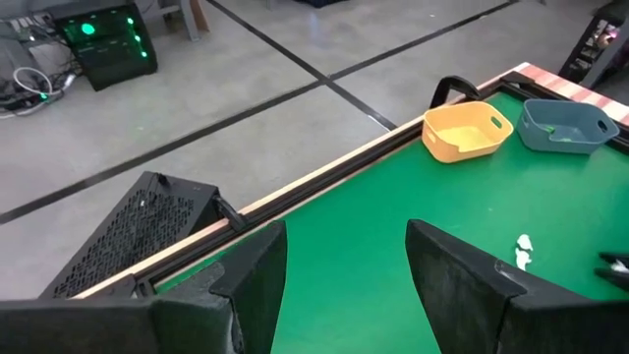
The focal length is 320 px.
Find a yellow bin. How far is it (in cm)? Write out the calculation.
Position in the image: (466, 132)
Edge pixels: (423, 140), (507, 120)
Apparent size = sqrt((507 - 423)**2 + (140 - 120)**2) = 86 px
Actual size ~ 17.3 cm
Depth = focal length * actual size / apparent size = 320 * 17.3 / 86 = 64.4 cm
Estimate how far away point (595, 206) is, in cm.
56.5
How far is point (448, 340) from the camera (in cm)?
7.9
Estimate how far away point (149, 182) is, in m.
0.954
